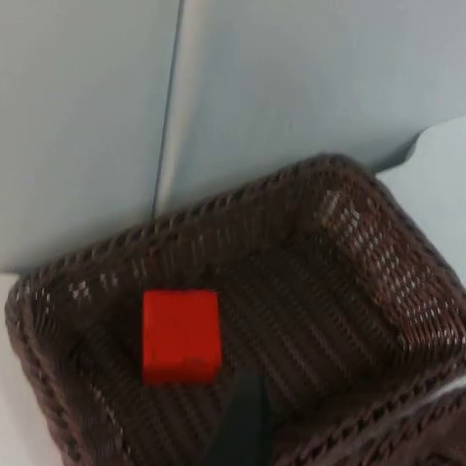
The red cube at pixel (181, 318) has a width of 4.8 cm.
